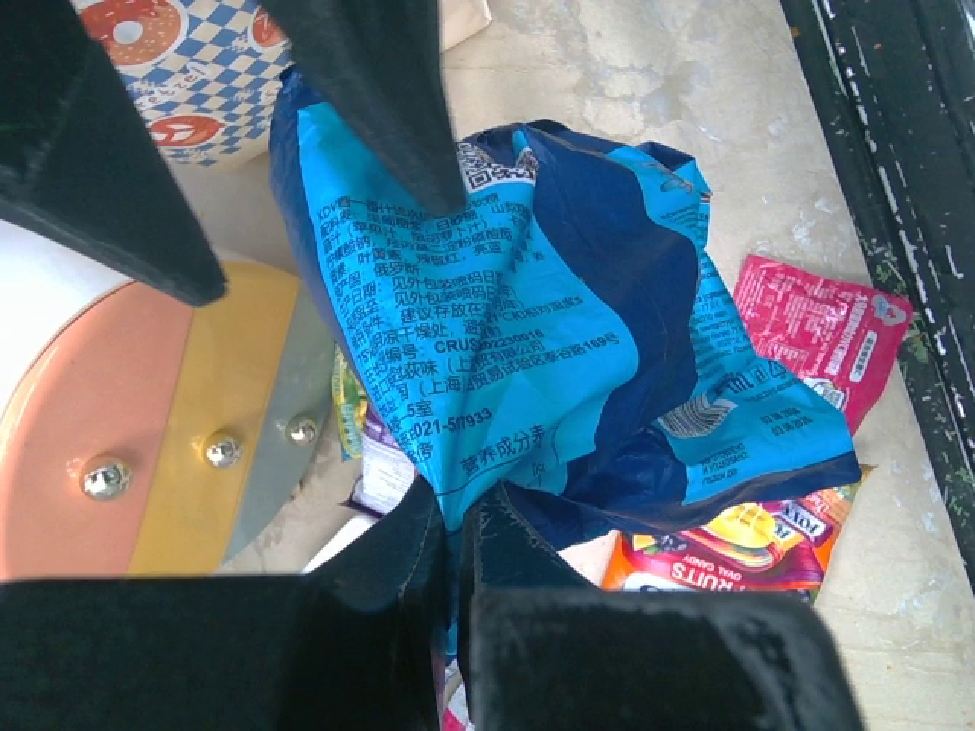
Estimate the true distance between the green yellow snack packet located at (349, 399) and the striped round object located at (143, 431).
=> 15.6 centimeters
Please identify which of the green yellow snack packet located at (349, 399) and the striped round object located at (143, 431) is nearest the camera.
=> The striped round object
